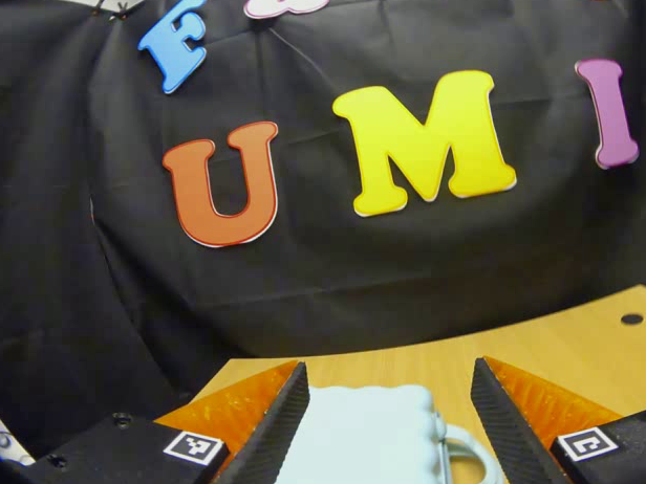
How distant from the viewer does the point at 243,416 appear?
0.10 meters

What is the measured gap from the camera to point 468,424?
38.6cm

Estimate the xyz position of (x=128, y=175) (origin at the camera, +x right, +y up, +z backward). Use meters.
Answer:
(-0.536, 0.189, -0.784)

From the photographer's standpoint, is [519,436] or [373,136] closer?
[519,436]

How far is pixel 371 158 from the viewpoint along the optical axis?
64.0cm

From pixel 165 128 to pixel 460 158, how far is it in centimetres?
72.5

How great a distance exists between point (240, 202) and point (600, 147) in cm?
81.4

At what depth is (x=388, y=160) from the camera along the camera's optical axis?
63.3 centimetres

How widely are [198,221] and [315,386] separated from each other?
48.9 centimetres

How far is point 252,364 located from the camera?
765 mm

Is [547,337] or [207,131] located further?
[207,131]

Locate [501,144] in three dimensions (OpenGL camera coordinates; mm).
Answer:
(349, 224, -572)

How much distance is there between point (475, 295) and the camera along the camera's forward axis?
649 millimetres

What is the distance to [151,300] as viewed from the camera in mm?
834

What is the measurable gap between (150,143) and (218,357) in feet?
2.17

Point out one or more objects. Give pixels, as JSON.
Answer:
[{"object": "small pale blue suitcase", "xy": [366, 470]}]

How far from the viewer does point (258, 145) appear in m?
0.71
